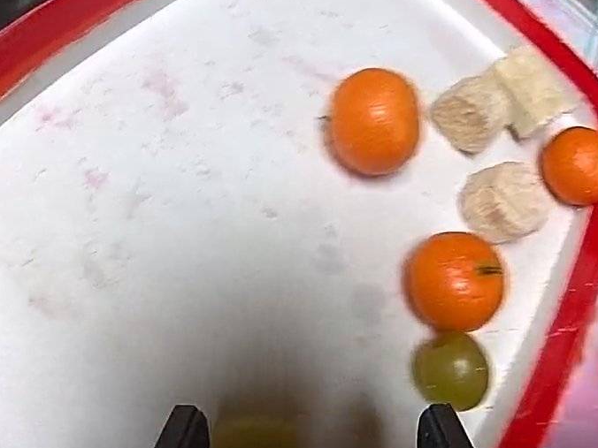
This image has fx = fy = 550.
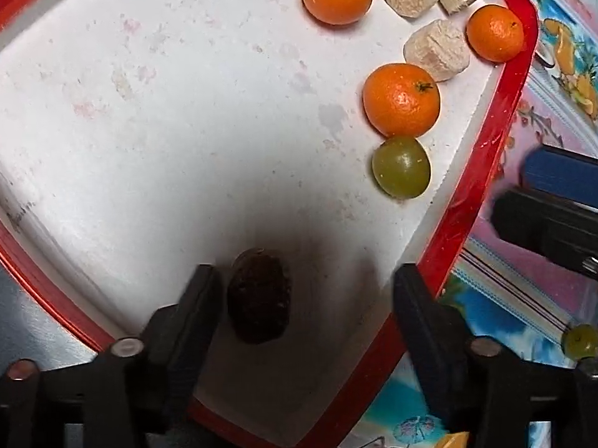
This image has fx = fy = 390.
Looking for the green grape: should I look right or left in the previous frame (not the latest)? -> Right.
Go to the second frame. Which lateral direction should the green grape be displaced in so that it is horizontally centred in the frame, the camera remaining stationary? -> Left.
